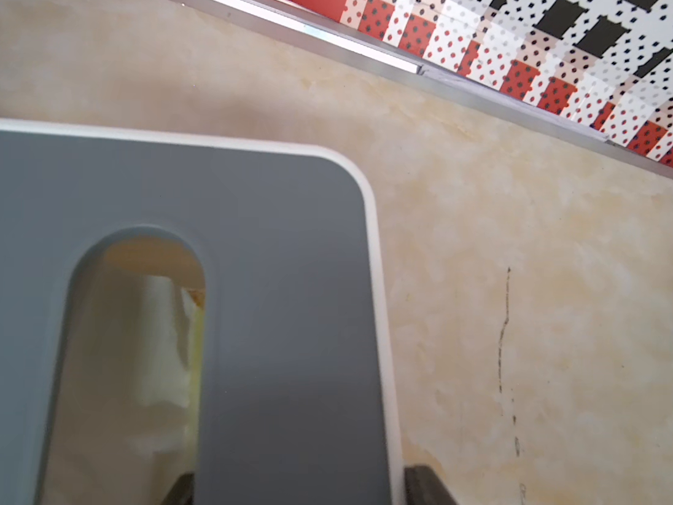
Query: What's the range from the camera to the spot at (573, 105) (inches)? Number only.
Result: 12.5
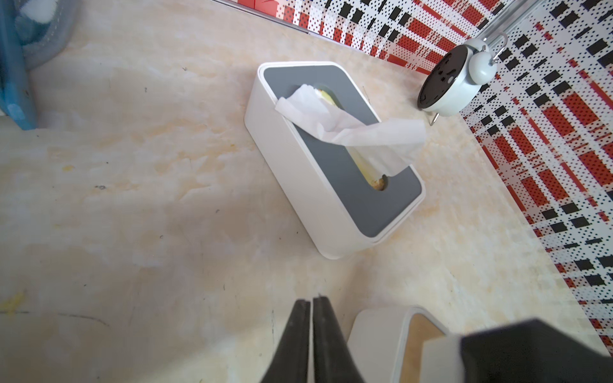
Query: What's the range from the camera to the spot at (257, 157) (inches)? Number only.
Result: 8.7
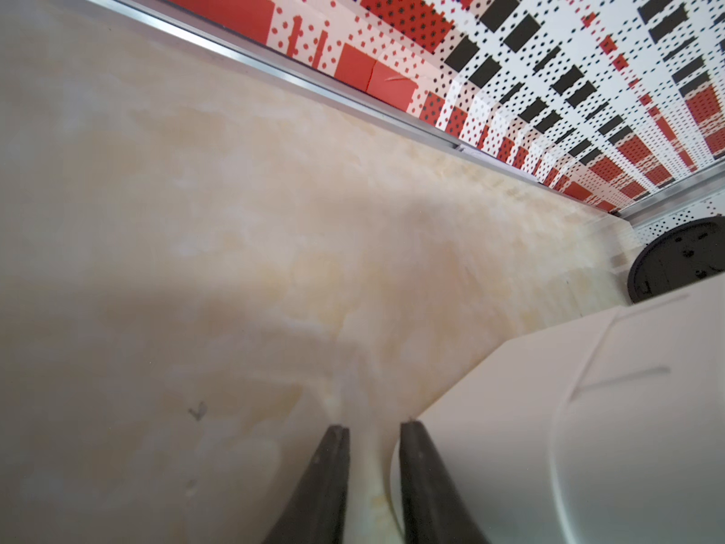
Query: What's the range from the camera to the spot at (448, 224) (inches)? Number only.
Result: 7.6
